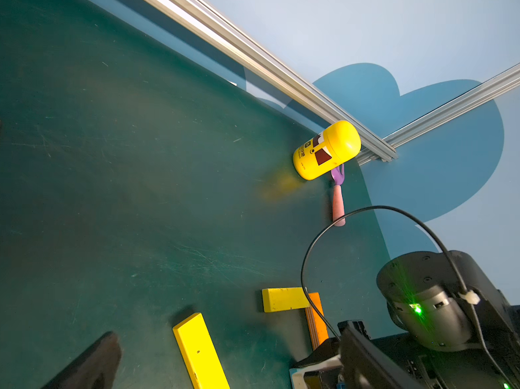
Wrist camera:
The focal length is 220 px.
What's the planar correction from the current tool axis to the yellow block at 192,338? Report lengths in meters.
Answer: 0.037 meters left / 0.125 meters down
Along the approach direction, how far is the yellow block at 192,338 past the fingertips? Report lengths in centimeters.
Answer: 7.8 centimeters
